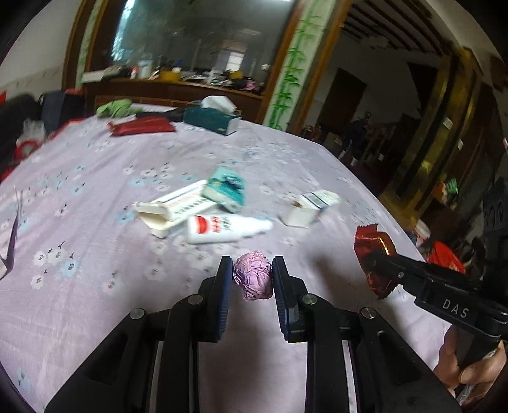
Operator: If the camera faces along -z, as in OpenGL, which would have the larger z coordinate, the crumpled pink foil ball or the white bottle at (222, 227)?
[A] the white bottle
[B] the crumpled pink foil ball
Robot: [B] the crumpled pink foil ball
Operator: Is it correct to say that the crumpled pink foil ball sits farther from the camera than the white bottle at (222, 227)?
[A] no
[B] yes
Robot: [A] no
